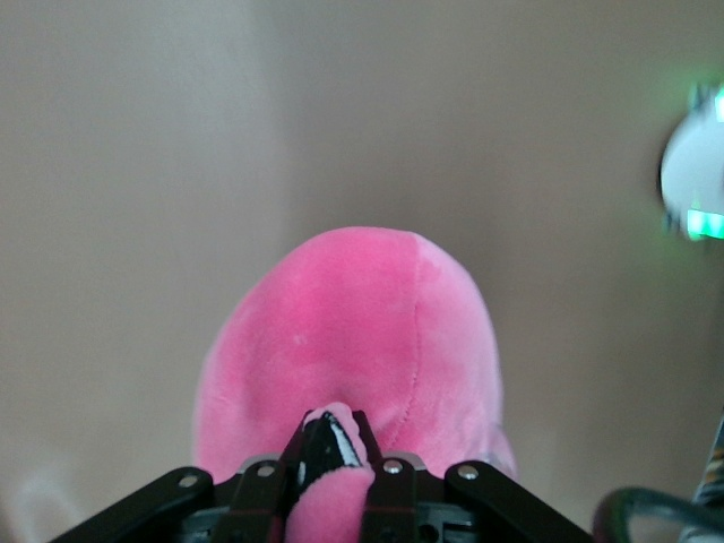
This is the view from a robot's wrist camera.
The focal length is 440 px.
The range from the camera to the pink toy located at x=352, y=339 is 172mm.
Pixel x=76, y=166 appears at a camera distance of 471mm.
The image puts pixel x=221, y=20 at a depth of 449mm.
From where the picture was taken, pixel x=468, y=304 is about 187mm away.
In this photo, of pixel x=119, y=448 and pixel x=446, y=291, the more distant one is pixel x=119, y=448.
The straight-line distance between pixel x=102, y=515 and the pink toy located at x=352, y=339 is 96mm.
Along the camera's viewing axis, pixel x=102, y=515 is 98mm out.
